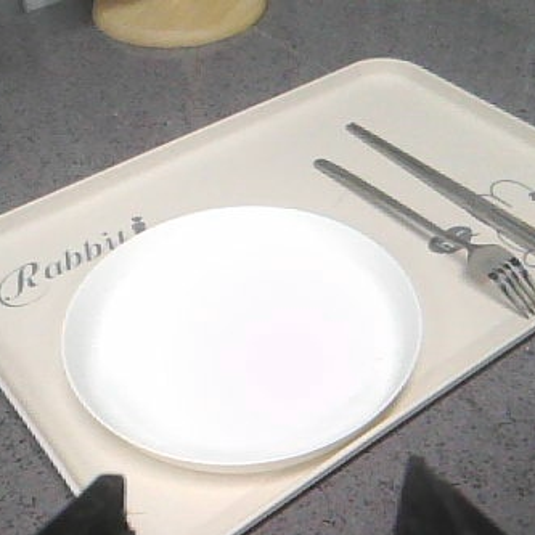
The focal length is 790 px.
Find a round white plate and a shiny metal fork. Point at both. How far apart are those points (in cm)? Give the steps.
Round white plate: pixel (241, 336), depth ≈ 41.4 cm
Shiny metal fork: pixel (490, 264), depth ≈ 43.1 cm
Offset in the image plane ≈ 14.1 cm
Depth offset = 43.1 - 41.4 = 1.7 cm
Total distance = √(offset in the image plane² + depth offset²) = √(14.1² + 1.7²) = 14.2 cm
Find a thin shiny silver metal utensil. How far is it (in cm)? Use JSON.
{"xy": [484, 209], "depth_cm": 47.8}
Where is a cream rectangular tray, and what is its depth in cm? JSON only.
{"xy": [5, 277], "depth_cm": 45.8}
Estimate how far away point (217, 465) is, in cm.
35.1
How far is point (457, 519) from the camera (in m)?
0.100
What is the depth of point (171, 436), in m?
0.372
